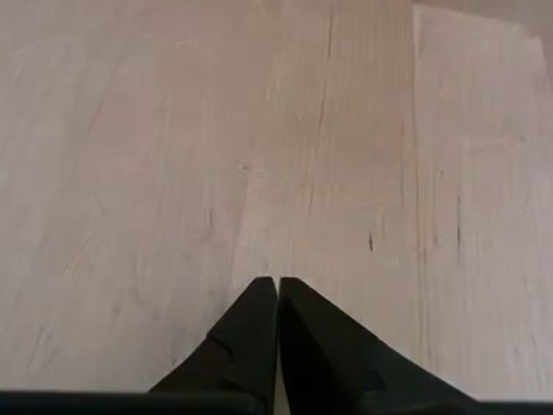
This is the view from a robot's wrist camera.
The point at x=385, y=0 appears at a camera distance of 0.21 metres.
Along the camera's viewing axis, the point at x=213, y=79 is 0.17 metres out.
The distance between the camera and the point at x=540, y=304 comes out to 0.14 metres.
